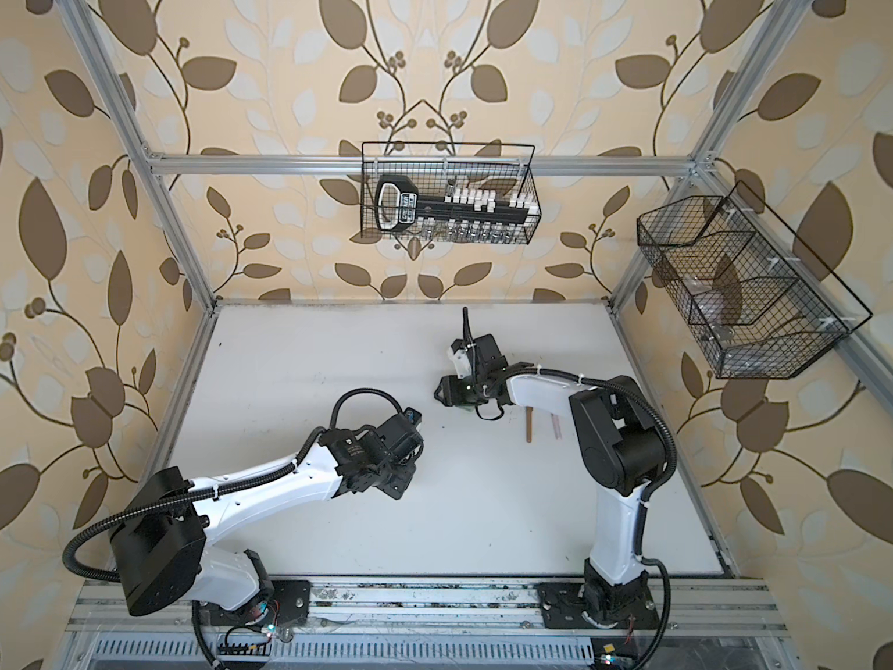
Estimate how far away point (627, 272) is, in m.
1.170
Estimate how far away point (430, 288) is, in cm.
123.4
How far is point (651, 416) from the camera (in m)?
0.499
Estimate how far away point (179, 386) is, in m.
1.109
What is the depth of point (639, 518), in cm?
57.3
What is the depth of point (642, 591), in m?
0.656
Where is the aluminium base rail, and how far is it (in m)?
(360, 609), 0.761 m
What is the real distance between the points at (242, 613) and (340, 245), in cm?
81.9
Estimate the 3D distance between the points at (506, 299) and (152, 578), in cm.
108.7
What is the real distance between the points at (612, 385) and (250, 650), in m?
0.730
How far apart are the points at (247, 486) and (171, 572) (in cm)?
10.1
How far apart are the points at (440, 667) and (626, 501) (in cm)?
41.3
